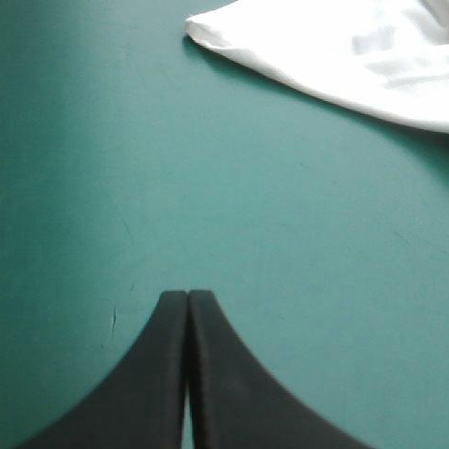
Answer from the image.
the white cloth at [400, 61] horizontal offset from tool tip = right 14 cm
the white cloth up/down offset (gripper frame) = up 5 cm
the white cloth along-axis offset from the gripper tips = 21 cm
